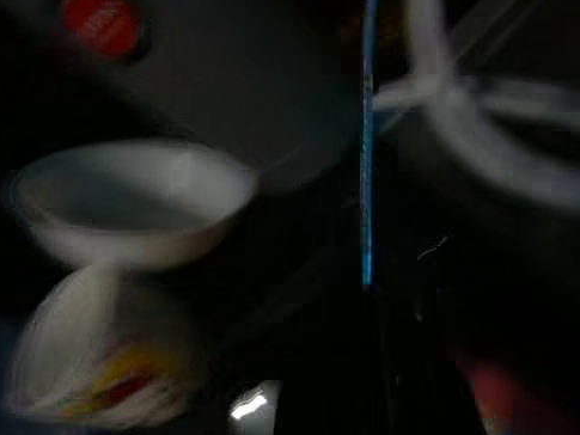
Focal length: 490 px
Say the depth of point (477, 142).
about 25.3 cm
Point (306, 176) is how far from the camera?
about 35.5 cm
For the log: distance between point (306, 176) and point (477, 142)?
about 13.5 cm
